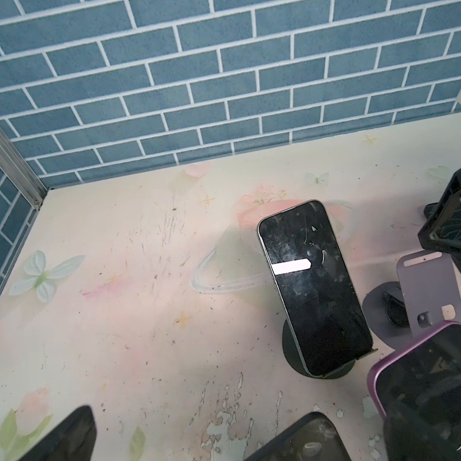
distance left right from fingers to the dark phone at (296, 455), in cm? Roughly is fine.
right 4 centimeters
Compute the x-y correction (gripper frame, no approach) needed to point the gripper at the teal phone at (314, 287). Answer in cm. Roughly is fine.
right 8 centimeters and down 7 centimeters
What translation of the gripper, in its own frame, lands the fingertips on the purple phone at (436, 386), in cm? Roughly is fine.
right 12 centimeters, down 6 centimeters and forward 6 centimeters
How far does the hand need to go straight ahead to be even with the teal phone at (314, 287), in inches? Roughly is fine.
around 7 inches
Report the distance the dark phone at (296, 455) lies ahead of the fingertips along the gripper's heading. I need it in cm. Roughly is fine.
around 4 centimeters
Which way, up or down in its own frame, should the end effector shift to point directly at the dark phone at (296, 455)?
down
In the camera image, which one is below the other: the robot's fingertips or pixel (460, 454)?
pixel (460, 454)
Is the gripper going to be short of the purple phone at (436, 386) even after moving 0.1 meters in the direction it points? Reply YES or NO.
NO
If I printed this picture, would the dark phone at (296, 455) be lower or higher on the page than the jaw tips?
lower
